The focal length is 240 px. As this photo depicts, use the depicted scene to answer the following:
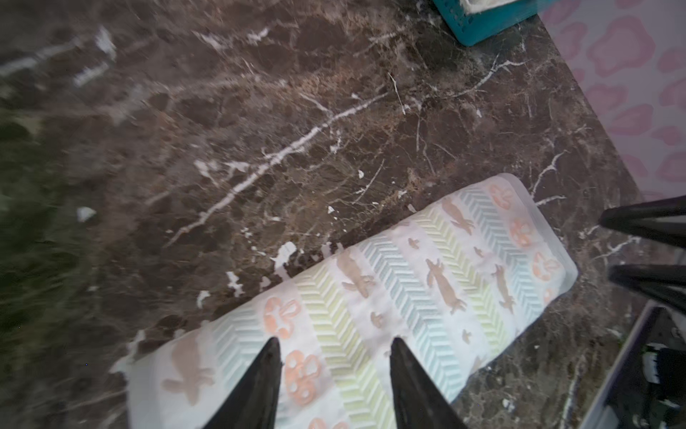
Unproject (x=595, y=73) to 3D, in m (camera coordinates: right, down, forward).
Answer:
(0.526, -0.263, 0.481)

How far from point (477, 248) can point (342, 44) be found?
0.862 ft

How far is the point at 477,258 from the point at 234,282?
22.0 centimetres

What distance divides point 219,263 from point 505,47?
1.719 ft

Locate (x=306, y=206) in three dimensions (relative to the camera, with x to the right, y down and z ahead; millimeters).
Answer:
(-26, -6, 232)

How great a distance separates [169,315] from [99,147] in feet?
0.444

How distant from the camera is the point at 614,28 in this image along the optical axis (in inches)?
17.41

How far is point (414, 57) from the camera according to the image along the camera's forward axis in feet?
1.066

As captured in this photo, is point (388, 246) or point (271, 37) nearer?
point (388, 246)

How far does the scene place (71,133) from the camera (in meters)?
0.185

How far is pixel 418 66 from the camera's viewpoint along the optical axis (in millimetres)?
323

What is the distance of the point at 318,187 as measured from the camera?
240 mm

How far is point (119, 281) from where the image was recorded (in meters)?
0.174

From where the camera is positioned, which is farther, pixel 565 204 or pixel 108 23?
pixel 565 204

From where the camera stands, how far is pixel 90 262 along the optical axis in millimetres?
172

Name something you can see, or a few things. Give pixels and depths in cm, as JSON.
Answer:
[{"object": "towel", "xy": [408, 282], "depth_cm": 19.9}]

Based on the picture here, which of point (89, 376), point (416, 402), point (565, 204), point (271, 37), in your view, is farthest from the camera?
point (565, 204)

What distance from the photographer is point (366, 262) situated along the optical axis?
209 mm
